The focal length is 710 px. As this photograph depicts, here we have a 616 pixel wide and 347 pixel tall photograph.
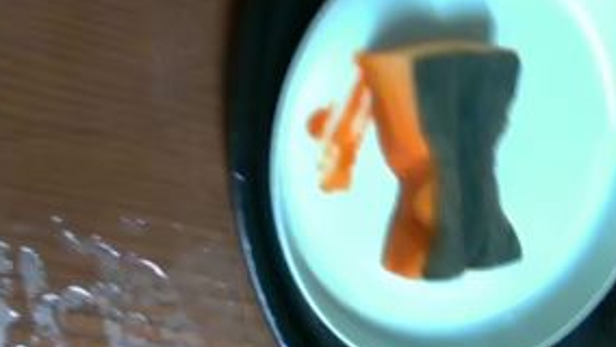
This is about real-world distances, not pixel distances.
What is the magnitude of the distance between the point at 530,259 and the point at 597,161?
0.054 meters

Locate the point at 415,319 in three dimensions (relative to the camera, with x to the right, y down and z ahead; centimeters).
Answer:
(4.7, 6.4, 30.6)

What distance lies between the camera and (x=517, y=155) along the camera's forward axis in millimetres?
313

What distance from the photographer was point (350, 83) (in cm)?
28.0

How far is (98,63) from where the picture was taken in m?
0.251

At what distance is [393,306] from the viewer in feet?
0.991

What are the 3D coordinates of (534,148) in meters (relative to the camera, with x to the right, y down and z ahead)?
(0.100, -0.010, 0.316)

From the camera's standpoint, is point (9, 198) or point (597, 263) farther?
point (597, 263)

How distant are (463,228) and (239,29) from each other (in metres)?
0.115

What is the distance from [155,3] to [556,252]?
205mm

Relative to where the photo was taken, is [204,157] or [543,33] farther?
[543,33]

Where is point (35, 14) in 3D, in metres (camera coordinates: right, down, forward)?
(-0.092, -0.053, 0.241)

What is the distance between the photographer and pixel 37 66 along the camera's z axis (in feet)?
0.800

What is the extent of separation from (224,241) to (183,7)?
0.291ft

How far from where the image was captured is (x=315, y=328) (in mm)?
286

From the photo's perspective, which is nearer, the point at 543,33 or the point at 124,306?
the point at 124,306

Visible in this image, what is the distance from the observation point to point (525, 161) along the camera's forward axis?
0.315 meters

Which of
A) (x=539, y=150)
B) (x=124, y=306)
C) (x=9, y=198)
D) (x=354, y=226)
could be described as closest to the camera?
(x=9, y=198)

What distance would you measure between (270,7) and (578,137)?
15.3 centimetres

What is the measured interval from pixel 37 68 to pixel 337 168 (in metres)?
0.116

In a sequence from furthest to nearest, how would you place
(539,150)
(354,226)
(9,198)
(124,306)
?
(539,150) → (354,226) → (124,306) → (9,198)

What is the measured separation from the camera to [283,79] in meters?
0.271

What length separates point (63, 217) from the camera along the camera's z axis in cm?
25.3
